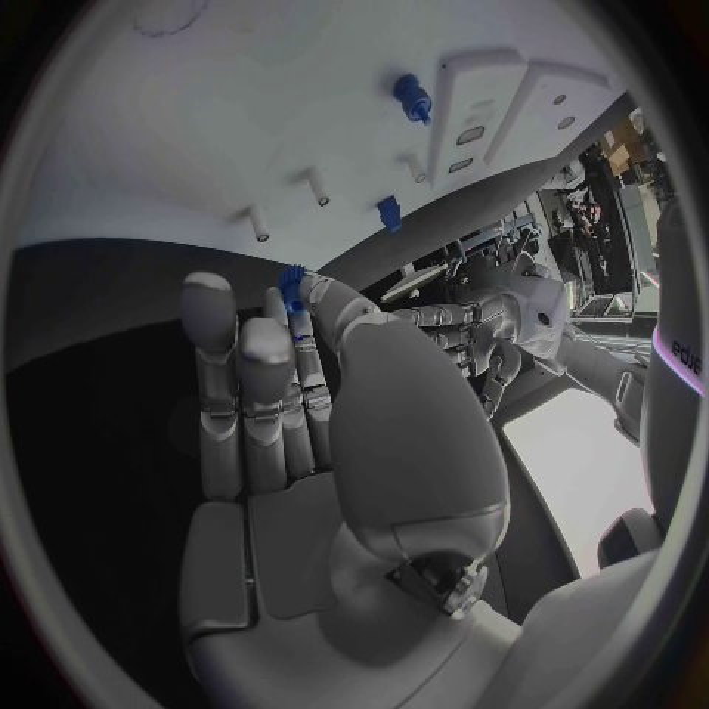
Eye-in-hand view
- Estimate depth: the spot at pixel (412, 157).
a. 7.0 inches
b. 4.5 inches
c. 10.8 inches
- b.
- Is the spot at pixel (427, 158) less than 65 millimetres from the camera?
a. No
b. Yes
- a.
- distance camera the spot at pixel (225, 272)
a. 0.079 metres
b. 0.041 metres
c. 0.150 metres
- c.
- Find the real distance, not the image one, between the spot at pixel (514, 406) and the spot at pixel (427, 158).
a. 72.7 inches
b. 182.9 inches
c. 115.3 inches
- c.
